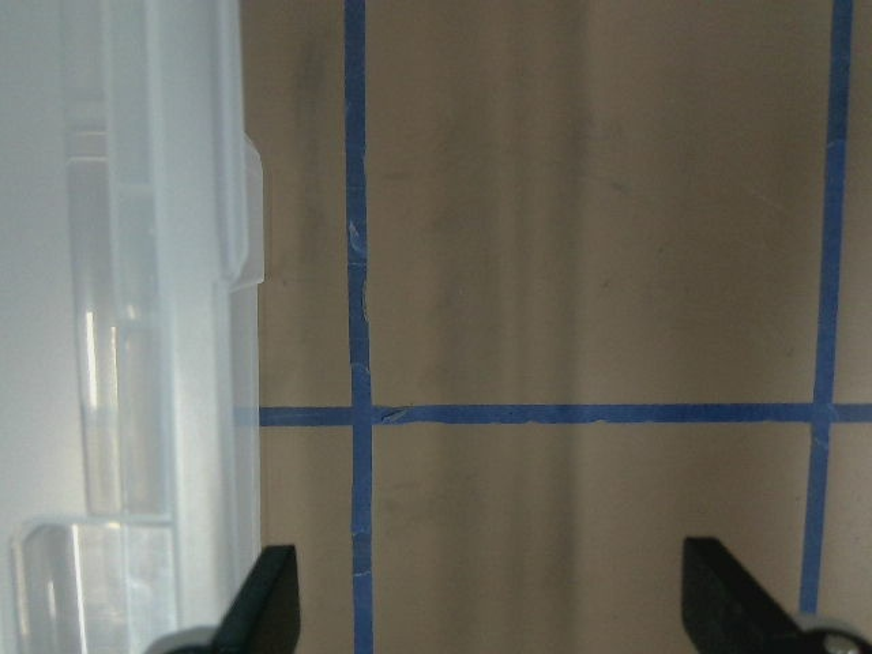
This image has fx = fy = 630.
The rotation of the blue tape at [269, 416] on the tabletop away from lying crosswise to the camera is 0°.
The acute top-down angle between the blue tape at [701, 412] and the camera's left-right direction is 0°.
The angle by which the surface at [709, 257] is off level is 0°.
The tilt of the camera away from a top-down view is 6°.
